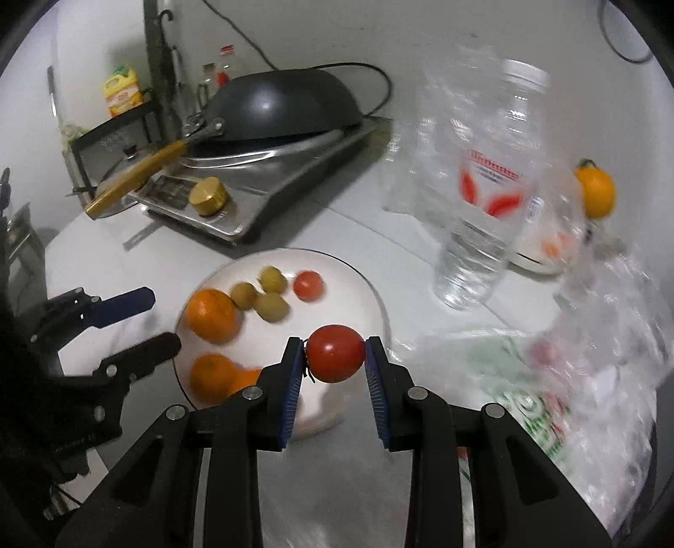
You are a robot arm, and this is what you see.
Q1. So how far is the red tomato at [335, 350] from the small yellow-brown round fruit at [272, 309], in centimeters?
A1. 11.1 cm

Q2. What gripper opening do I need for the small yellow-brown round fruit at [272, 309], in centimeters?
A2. 2.9 cm

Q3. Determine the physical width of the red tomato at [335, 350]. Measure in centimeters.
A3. 2.7 cm

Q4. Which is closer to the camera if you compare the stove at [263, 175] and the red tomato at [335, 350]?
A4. the red tomato

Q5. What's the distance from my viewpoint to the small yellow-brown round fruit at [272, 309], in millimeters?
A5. 209 mm

